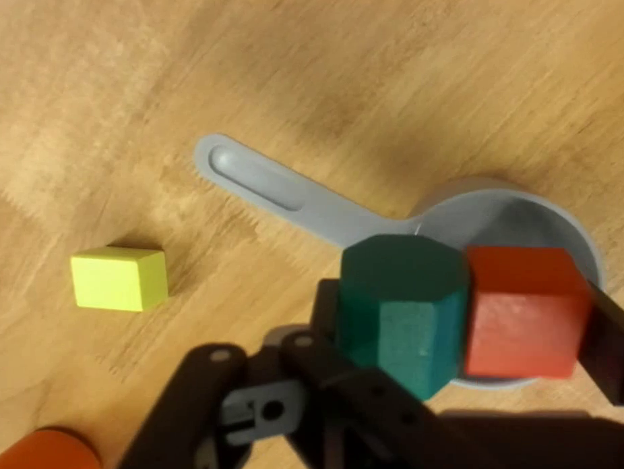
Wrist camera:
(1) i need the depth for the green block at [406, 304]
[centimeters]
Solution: 13.1 cm.
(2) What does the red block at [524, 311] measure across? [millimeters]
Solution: 34 mm.
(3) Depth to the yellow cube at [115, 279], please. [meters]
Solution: 0.241 m.
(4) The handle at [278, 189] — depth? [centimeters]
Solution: 19.1 cm.
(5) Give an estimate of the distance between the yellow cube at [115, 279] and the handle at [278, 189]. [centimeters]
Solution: 10.8 cm.
